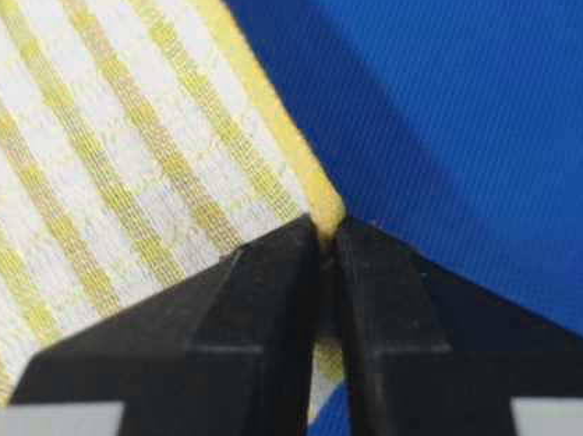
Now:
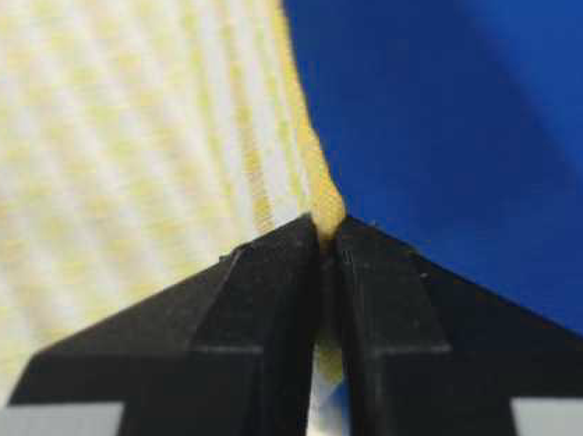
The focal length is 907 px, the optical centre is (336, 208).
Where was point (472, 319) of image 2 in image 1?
on the gripper
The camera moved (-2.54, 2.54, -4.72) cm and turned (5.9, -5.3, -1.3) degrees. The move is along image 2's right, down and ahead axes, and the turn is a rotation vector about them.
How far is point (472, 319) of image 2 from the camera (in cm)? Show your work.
Same point in image 1: it moves with the camera, so can't triangulate
Estimated depth ≈ 9.5 cm
